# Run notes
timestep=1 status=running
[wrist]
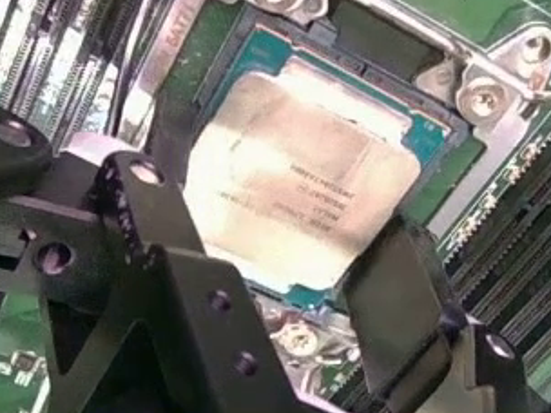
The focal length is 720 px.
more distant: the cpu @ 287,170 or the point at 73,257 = cpu @ 287,170
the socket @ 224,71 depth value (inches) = 5.5
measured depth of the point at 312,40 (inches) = 5.5
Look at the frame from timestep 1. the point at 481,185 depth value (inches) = 6.3
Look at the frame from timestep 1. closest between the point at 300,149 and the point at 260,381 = point at 260,381
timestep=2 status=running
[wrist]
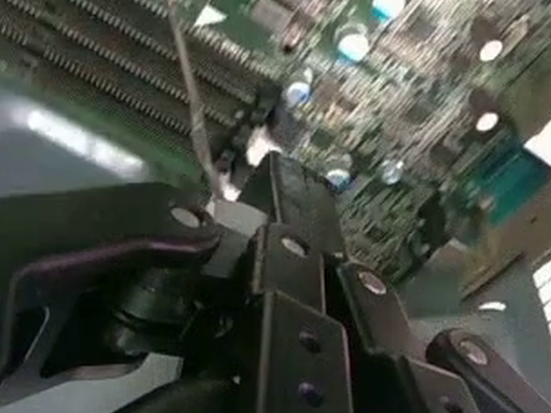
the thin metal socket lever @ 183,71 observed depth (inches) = 8.3
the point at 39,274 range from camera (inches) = 3.4
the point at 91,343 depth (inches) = 4.2
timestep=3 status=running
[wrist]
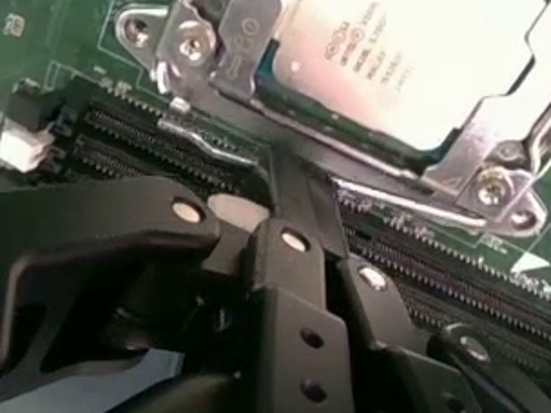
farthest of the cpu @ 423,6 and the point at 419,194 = point at 419,194
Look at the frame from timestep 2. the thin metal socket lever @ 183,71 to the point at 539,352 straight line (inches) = 4.9
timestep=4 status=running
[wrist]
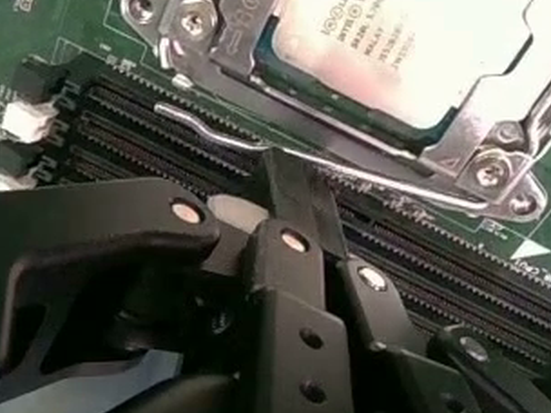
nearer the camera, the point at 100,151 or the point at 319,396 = point at 319,396
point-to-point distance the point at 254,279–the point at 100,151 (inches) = 3.0
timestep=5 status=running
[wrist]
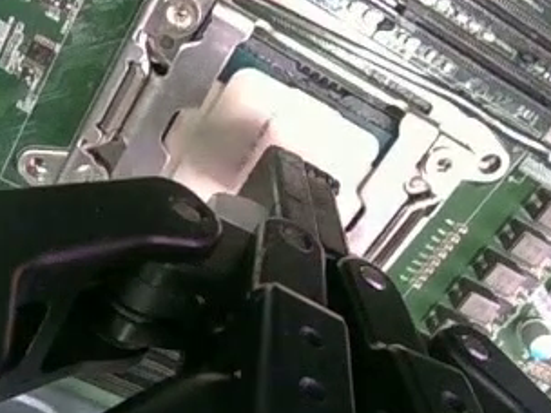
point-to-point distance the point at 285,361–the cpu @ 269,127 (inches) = 3.5
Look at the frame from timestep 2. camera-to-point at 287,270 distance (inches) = 4.4
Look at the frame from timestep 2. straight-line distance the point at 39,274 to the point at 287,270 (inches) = 1.6
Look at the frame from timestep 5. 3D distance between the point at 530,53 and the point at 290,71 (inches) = 2.1
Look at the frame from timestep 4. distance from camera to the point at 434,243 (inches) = 6.7
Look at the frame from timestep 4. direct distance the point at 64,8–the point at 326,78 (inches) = 2.4
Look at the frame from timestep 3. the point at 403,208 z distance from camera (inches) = 6.6
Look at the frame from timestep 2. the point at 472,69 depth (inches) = 8.2
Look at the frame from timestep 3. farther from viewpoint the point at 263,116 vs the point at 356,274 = point at 263,116
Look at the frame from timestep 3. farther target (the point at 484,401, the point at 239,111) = point at 239,111
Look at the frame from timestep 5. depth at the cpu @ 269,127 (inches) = 6.6
